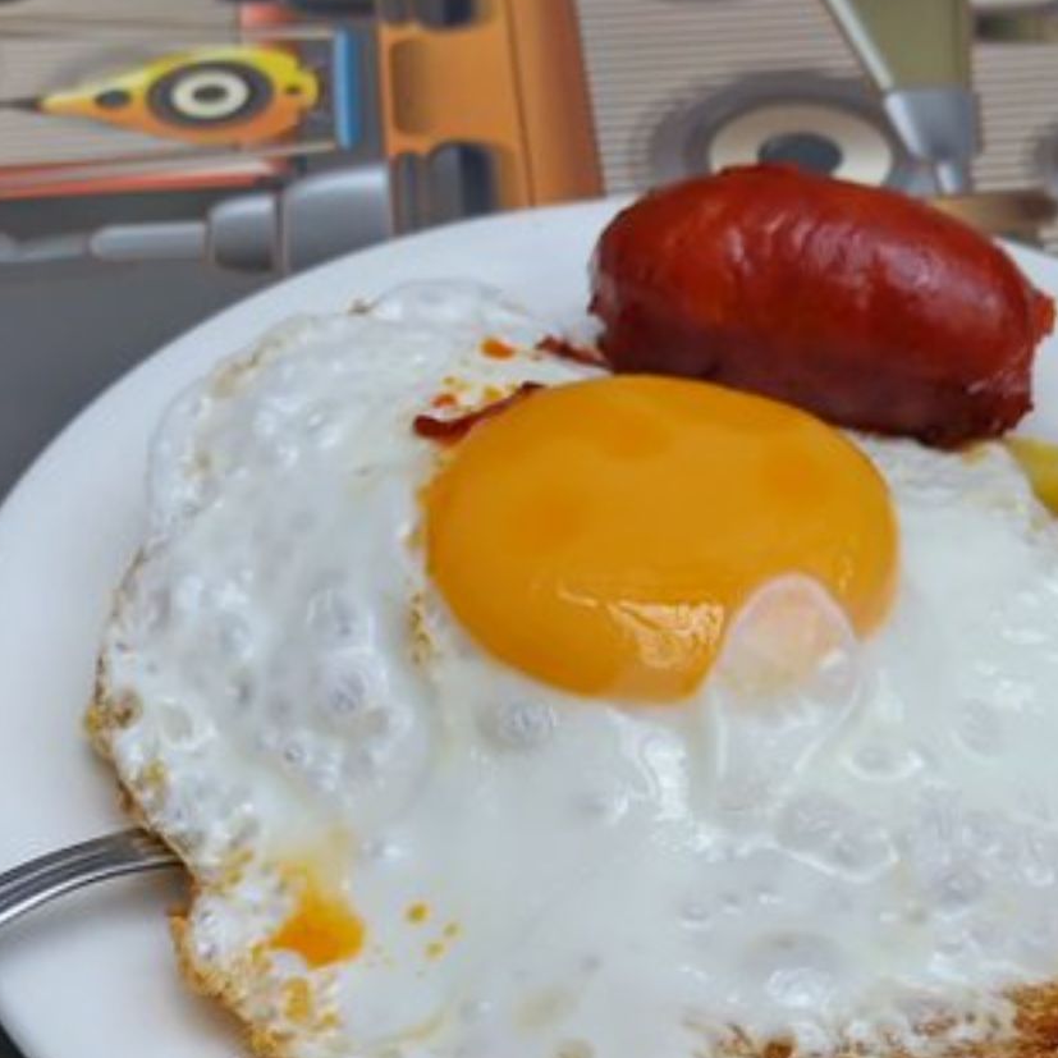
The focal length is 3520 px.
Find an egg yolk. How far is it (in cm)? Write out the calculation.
Position in the image: (650, 529)
Opposite edges: (429, 552), (889, 505)
Apparent size = √((889 - 429)² + (552 - 505)²) = 462 px
Real size ≈ 4.7 cm
Depth = focal length · real size / apparent size = 3520 · 4.7 / 462 = 35.8 cm
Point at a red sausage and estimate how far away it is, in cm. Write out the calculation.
Position in the image: (823, 301)
Opposite edges: (596, 250), (1034, 347)
Apparent size = √((1034 - 596)² + (347 - 250)²) = 449 px
Real size ≈ 5.0 cm
Depth = focal length · real size / apparent size = 3520 · 5.0 / 449 = 39.2 cm
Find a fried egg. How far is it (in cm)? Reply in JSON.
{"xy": [714, 768], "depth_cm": 34.7}
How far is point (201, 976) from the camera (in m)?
0.341
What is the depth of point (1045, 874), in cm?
34.8
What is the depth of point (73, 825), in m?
0.360
